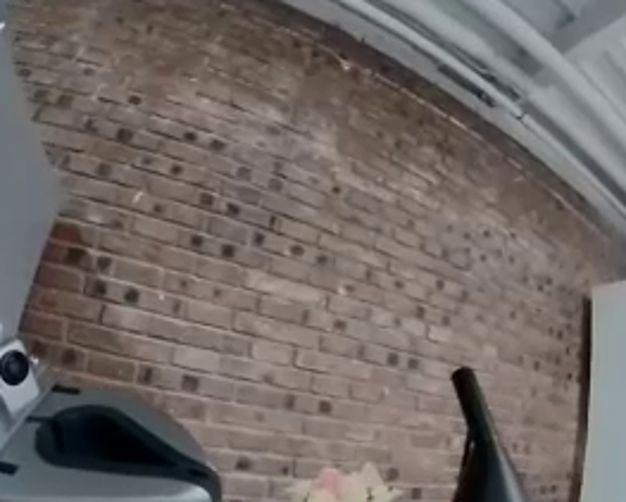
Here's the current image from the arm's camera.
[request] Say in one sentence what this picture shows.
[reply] A tilted indoor view of a brick wall beneath a pale ceiling, with parts of a grey device and a dark, narrow-topped object along the bottom.
[request] Checking: how far is the point at (489, 467) from my camera right now? No need to be exact. Answer in a sentence.
[reply] I'd estimate 0.4 m.
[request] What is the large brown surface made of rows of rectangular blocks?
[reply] A brick wall
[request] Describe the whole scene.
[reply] A weathered brown brick wall with many dark spots fills most of the view, and it appears slanted under a whitish ceiling with long pipes or beams. At the lower left is part of a grey and black device, and a dark object with a narrow neck rises at the lower right. Something pale and pinkish peeks up at the bottom edge, and a pale panel stands at the right edge.
[request] need distance the point at (489, 467) to the spot at pixel (505, 174)
No need to be exact. Tell me briefly.
[reply] Best guess: 1.4 m.
